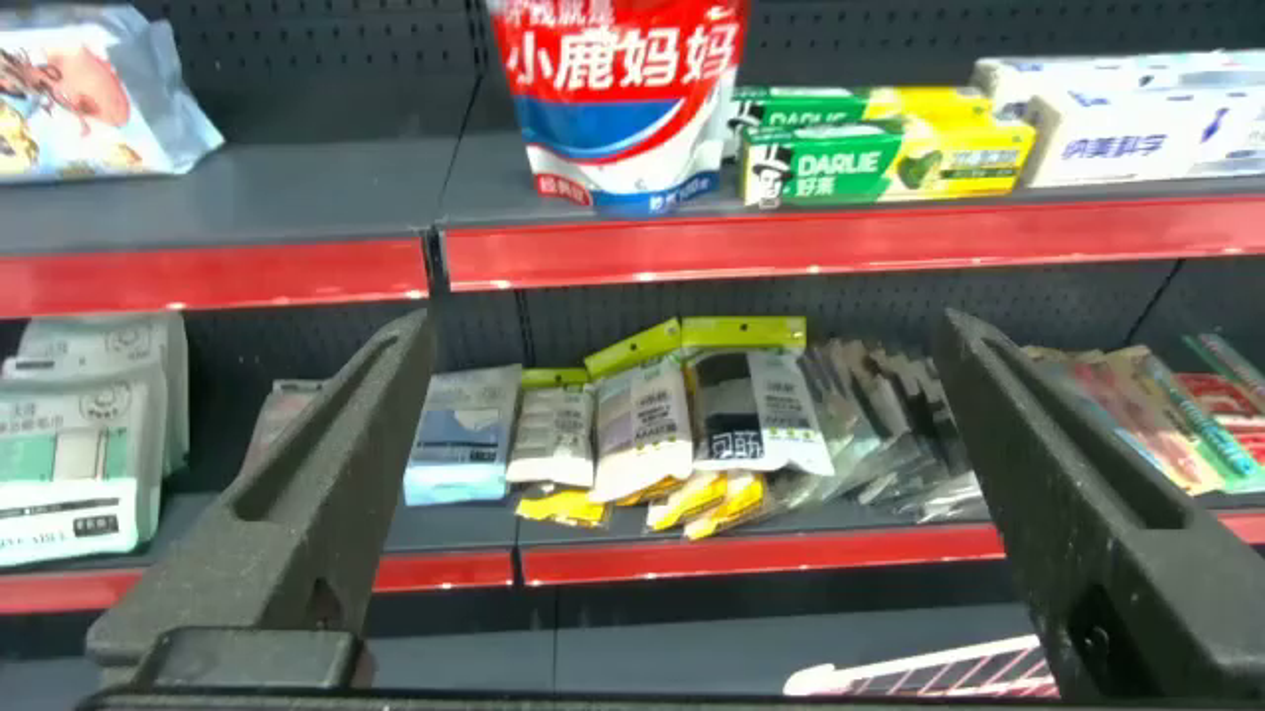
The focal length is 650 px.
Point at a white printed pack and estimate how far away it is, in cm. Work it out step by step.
Position in the image: (82, 425)
Edges: (83, 378), (83, 553)
Size in pixels = 553 - 378 = 175 px
True size ~ 21.7 cm
Distance = focal length * true size / size in pixels = 650 * 21.7 / 175 = 80.6 cm
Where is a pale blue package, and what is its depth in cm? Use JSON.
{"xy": [459, 461], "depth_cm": 76.4}
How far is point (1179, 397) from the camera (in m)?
0.81
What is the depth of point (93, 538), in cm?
73.6
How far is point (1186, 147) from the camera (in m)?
0.44
